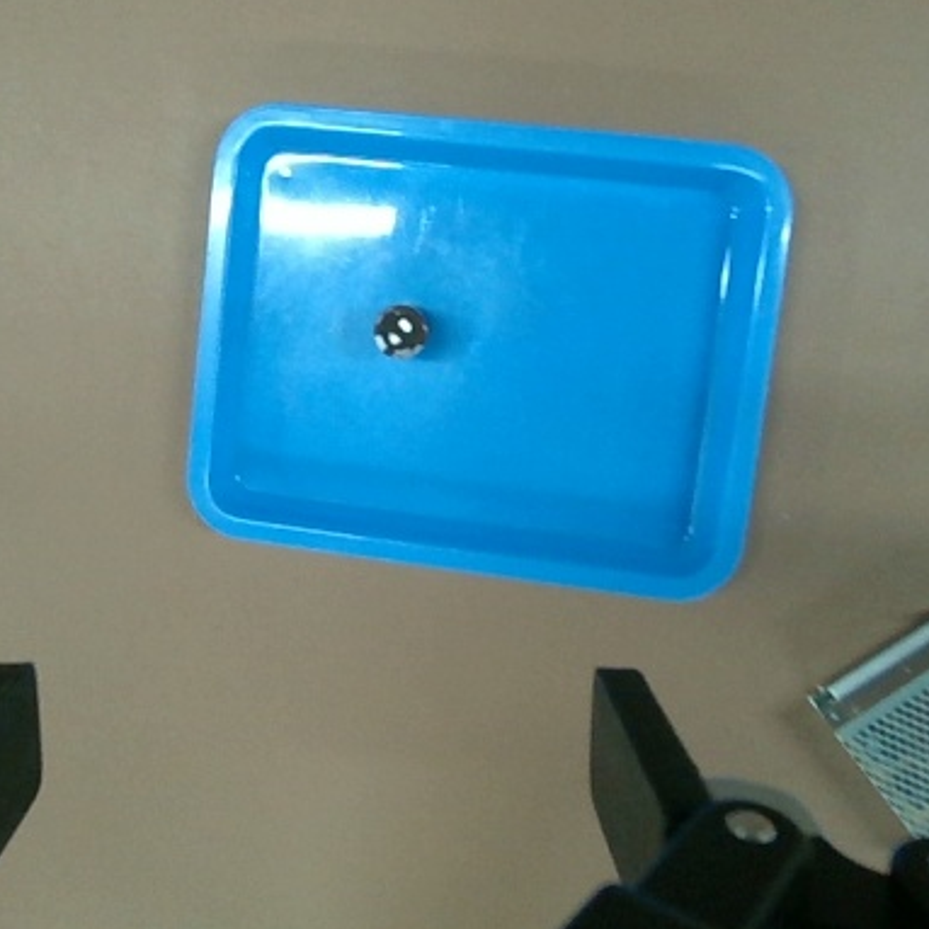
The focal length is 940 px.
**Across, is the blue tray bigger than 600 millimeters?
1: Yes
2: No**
2

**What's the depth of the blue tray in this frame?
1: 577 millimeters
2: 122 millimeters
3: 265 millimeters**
1

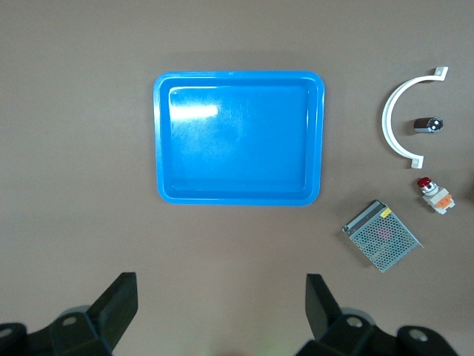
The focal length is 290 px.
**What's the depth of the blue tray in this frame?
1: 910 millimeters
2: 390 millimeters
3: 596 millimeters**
3

